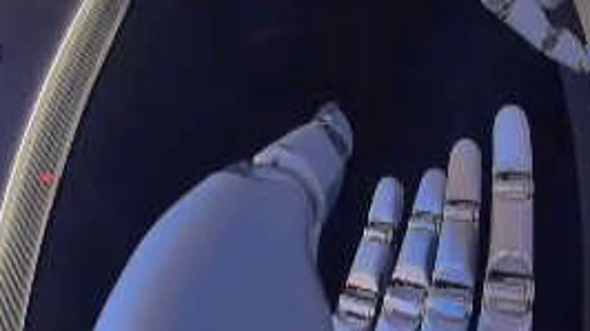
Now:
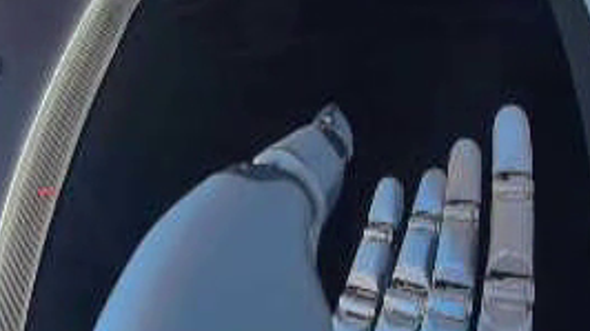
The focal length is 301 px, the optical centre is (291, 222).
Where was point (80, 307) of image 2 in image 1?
[82, 293]
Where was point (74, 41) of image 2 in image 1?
[73, 29]
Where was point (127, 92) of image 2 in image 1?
[127, 79]
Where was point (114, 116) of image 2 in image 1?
[114, 104]
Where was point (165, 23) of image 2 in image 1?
[164, 11]
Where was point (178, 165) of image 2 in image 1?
[179, 151]
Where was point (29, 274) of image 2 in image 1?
[30, 261]
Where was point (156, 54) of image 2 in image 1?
[155, 42]
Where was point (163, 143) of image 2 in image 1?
[163, 130]
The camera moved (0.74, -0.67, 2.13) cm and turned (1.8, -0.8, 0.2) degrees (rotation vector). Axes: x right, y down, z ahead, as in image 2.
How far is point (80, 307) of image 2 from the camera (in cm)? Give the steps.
Same point in image 1: (82, 293)
Lens distortion: too large to triangulate
Depth ≈ 87.1 cm
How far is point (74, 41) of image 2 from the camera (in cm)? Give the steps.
Same point in image 1: (73, 29)
Lens distortion: too large to triangulate
Depth ≈ 113.5 cm
